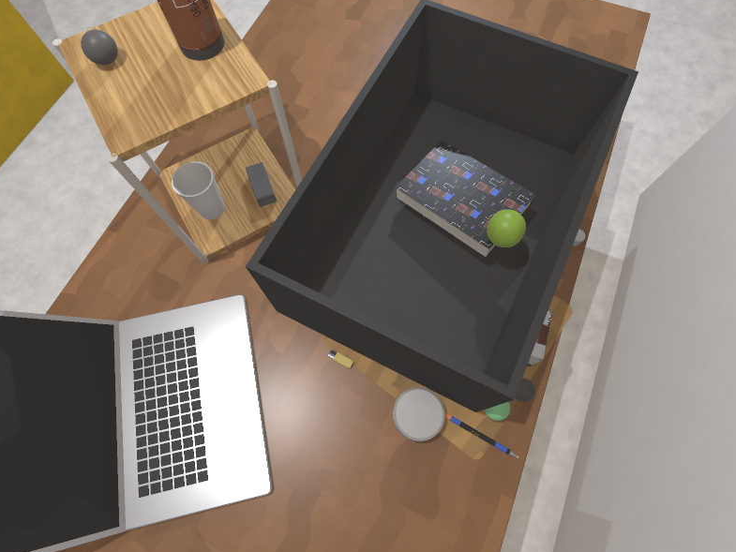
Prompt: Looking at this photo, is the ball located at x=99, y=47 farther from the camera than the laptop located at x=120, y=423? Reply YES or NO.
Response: NO

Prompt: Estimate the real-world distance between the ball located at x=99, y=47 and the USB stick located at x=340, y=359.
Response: I'd say 58.0 cm.

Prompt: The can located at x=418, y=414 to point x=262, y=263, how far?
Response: Approximately 35.2 cm.

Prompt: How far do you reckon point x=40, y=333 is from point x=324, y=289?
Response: My estimate is 46.5 cm.

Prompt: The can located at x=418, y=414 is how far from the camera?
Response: Looks like 72.6 cm.

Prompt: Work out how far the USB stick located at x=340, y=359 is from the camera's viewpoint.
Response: Roughly 78.6 cm from the viewpoint.

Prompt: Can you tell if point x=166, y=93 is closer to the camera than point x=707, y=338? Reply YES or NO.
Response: YES

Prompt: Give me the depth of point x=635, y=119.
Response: Maybe 178.7 cm.

